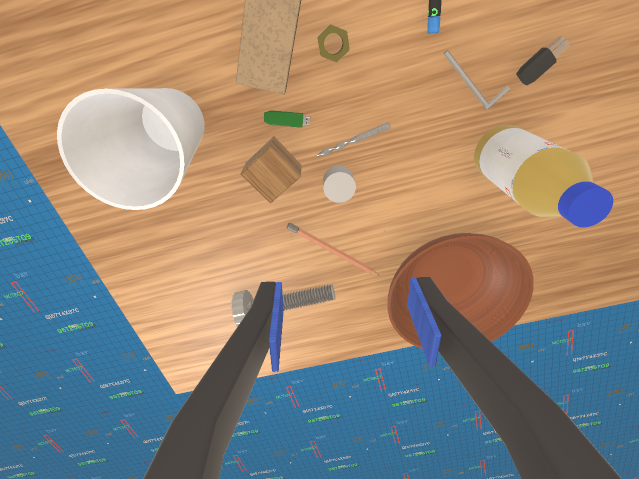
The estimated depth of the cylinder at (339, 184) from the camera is 37.9 cm.
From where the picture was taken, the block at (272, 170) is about 35.2 cm away.
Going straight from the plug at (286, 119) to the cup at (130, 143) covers 14.4 cm.
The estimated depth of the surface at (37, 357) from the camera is 148.5 cm.
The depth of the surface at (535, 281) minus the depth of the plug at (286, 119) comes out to 10.4 cm.
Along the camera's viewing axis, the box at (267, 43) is 31.7 cm out.
